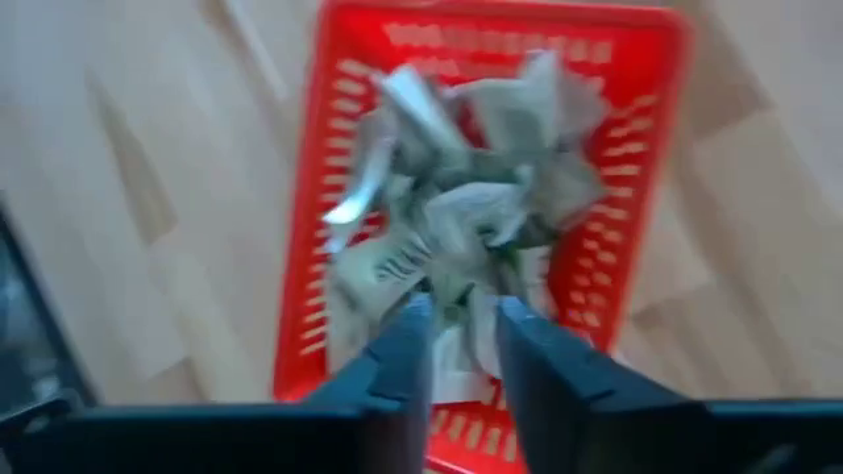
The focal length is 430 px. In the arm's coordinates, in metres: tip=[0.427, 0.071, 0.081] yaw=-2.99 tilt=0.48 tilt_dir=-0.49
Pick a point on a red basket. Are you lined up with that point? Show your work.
Red basket: pixel (464, 38)
Where the gripper would land: (513, 278)
Error right in the picture ~ -0.014 m
Error up in the picture ~ 0.082 m
Picture right, in the arm's axes = (cos(yaw), sin(yaw)) = (cos(-2.99), sin(-2.99)) = (-0.989, -0.151)
Picture up, in the arm's axes = (-sin(yaw), cos(yaw)) = (0.151, -0.989)
Move = error right * picture right + error up * picture up = -0.014 * (-0.989, -0.151) + 0.082 * (0.151, -0.989) = (0.026, -0.079) m
New position = tip + move = (0.427, 0.071) + (0.026, -0.079) = (0.453, -0.008) m
Length of the move = sqrt(0.026**2 + (-0.079)**2) = 0.083 m
Lined up (within 0.02 m)? 0.083 >= 0.02, so no
